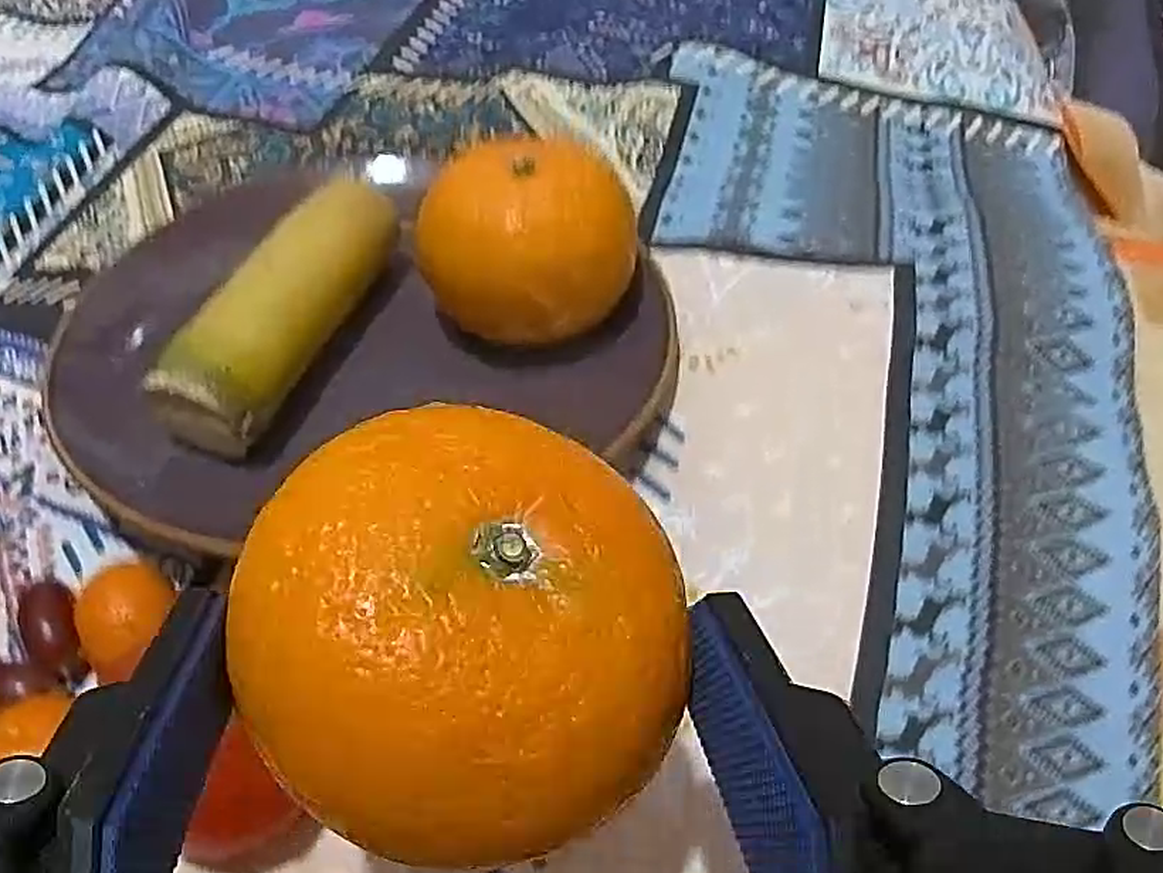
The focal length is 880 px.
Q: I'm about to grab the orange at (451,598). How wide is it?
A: roughly 5.7 cm
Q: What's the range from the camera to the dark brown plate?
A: Close to 24.3 cm.
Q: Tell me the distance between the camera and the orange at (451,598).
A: Depth: 9.8 cm.
